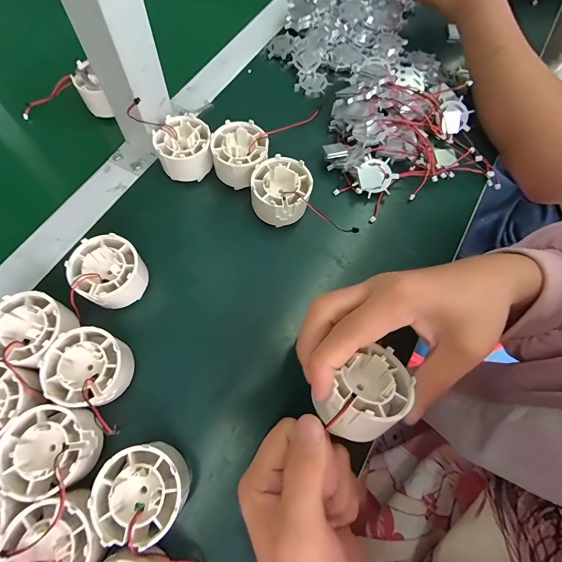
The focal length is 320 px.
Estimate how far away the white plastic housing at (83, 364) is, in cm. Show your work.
Opposite edges: (39, 366), (134, 366)
Real size ≈ 6.8 cm
Apparent size = 134 - 39 = 95 px
Distance from the camera = focal length * real size / apparent size = 320 * 6.8 / 95 = 22.9 cm
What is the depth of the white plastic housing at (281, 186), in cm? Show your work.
Opposite edges: (279, 154), (279, 227)
Real size ≈ 6.5 cm
Apparent size = 227 - 154 = 73 px
Distance from the camera = focal length * real size / apparent size = 320 * 6.5 / 73 = 28.5 cm
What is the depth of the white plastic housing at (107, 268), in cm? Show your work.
Opposite edges: (65, 269), (148, 270)
Real size ≈ 6.7 cm
Apparent size = sqrt((148 - 65)^2 + (270 - 269)^2) = 83 px
Distance from the camera = focal length * real size / apparent size = 320 * 6.7 / 83 = 25.8 cm
